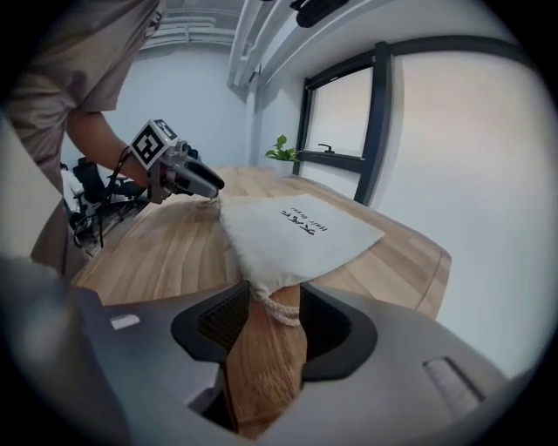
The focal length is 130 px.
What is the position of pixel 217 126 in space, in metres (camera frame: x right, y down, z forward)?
(-0.932, -1.460, 1.708)

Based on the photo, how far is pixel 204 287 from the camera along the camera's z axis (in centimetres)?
12.0

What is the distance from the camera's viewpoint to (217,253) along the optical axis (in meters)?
0.168

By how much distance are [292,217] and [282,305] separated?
0.182 meters

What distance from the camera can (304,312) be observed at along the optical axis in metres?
0.091

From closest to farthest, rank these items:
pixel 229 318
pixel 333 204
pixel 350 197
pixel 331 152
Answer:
pixel 229 318
pixel 333 204
pixel 350 197
pixel 331 152

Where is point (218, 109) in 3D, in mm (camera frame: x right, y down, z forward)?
(-905, -1709, 1578)

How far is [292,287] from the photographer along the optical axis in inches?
5.27

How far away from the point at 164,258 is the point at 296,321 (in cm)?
17.7

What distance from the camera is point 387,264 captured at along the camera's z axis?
0.563 feet

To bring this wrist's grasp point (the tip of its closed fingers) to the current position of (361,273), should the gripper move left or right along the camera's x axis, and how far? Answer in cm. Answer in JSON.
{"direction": "right", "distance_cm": 12.2}

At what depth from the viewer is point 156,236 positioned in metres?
0.174

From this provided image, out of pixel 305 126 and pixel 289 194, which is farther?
pixel 305 126

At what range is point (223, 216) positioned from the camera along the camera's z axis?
0.814 ft

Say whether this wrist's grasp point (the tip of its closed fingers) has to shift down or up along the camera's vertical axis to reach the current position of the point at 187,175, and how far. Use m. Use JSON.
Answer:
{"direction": "up", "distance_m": 0.136}

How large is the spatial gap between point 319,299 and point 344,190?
1.031m

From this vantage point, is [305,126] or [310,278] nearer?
[310,278]

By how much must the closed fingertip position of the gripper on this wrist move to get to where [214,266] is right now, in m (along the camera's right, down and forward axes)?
(-0.069, 0.004, 0.040)

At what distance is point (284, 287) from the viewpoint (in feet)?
0.437

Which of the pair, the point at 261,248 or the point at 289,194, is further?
the point at 289,194

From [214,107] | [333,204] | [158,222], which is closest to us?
[158,222]

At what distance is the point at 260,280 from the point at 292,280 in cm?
3.7

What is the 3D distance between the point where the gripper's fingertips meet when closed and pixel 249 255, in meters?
0.063

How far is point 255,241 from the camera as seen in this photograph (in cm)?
18.8

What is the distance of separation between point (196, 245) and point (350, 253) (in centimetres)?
23.5

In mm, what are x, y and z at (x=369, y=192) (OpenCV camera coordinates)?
(586, -172, 732)

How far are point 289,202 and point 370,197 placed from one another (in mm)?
711
